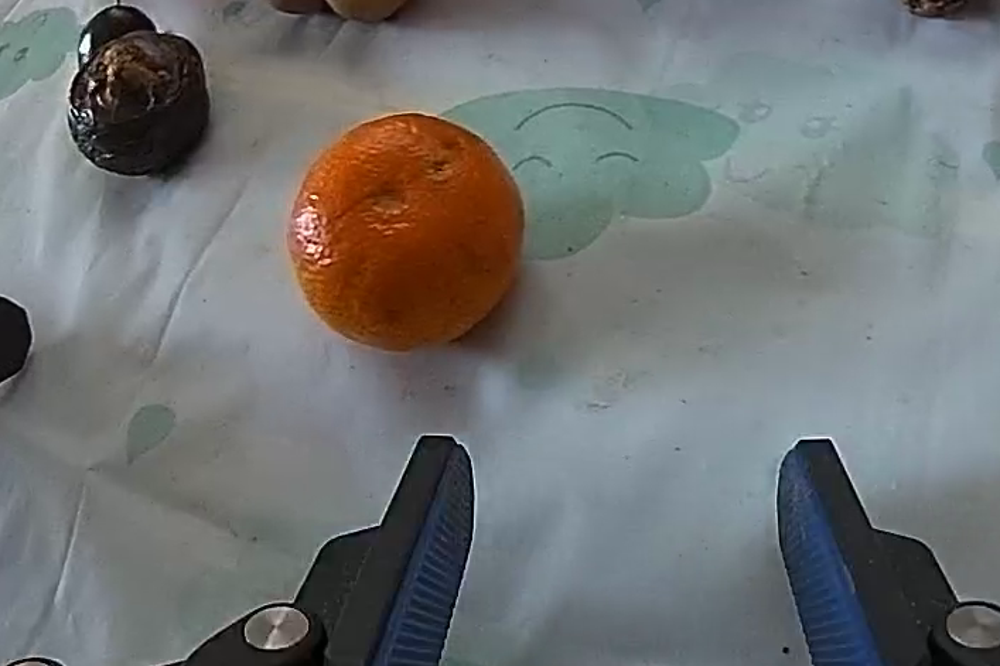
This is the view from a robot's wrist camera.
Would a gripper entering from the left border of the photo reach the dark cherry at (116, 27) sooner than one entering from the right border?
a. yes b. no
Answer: a
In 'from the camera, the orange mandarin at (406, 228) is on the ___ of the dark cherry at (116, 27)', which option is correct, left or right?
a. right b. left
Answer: a
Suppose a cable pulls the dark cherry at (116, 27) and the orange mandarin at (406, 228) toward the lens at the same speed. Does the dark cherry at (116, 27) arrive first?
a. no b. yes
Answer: a
